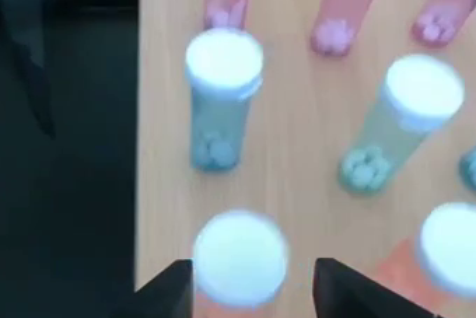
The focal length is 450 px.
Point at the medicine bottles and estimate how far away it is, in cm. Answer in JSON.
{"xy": [420, 95], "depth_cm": 15.6}
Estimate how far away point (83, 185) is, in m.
0.36
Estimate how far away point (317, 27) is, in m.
0.23
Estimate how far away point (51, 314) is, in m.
0.32
